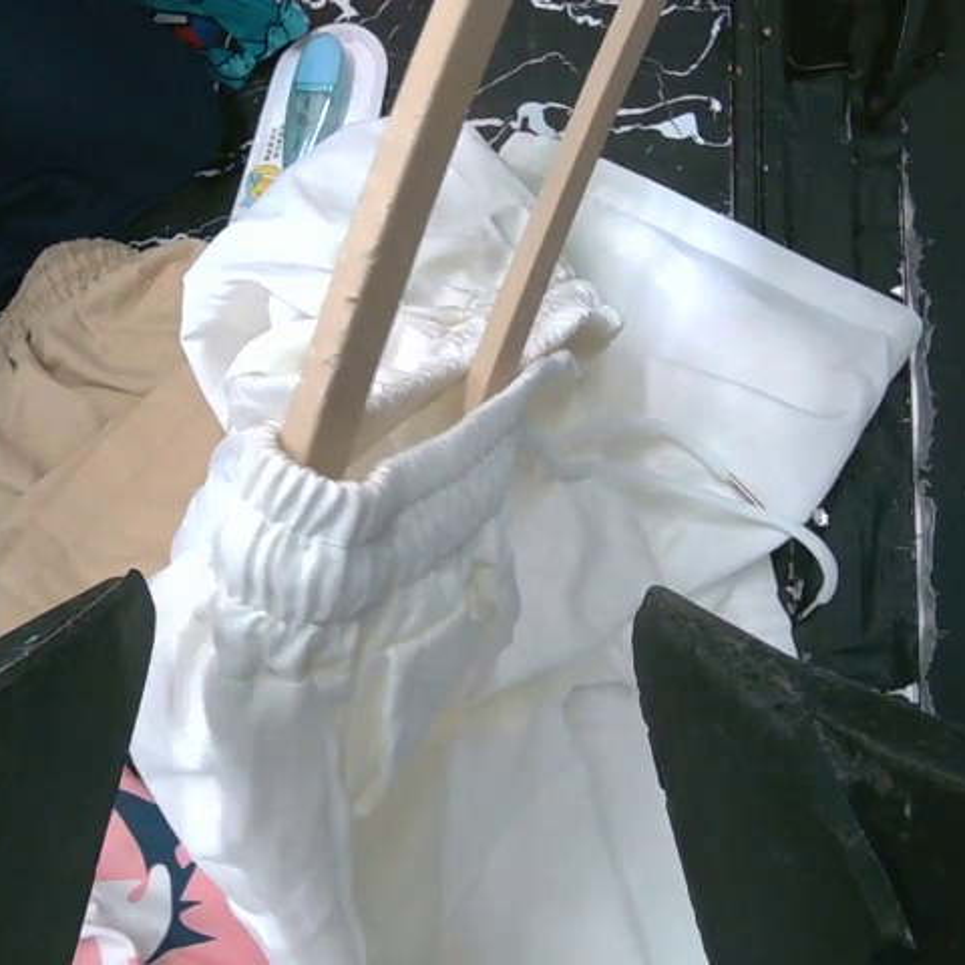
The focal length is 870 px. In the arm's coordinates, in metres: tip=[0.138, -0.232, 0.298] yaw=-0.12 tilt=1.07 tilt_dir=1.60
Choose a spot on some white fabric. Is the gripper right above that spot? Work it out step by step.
White fabric: at (387, 684)
Spot straight below the gripper: (416, 601)
Gap right in the picture ≈ -0.008 m
Gap up in the picture ≈ -0.017 m
Picture right, in the arm's axes = (cos(yaw), sin(yaw)) = (cos(-0.12), sin(-0.12)) = (0.993, -0.120)
Picture up, in the arm's axes = (-sin(yaw), cos(yaw)) = (0.120, 0.993)
Move = gap right × picture right + gap up × picture up = -0.008 × (0.993, -0.120) + (-0.017) × (0.120, 0.993) = (-0.010, -0.016) m
Goal = tip + move = (0.138, -0.232) + (-0.010, -0.016) = (0.128, -0.248) m
Distance to move = √((-0.010)² + (-0.016)²) = 0.019 m
Lined up (within 0.02 m)? 0.019 < 0.02, so yes
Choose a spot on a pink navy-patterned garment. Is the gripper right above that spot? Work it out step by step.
Pink navy-patterned garment: at (155, 919)
Spot straight below the gripper: (416, 601)
Gap right in the picture ≈ -0.180 m
Gap up in the picture ≈ -0.136 m
Picture right, in the arm's axes = (cos(yaw), sin(yaw)) = (cos(-0.12), sin(-0.12)) = (0.993, -0.120)
Picture up, in the arm's axes = (-sin(yaw), cos(yaw)) = (0.120, 0.993)
Move = gap right × picture right + gap up × picture up = -0.180 × (0.993, -0.120) + (-0.136) × (0.120, 0.993) = (-0.195, -0.113) m
Goal = tip + move = (0.138, -0.232) + (-0.195, -0.113) = (-0.057, -0.345) m
Distance to move = √((-0.195)² + (-0.113)²) = 0.225 m
Lined up (within 0.02 m)? 0.225 ≥ 0.02, so no
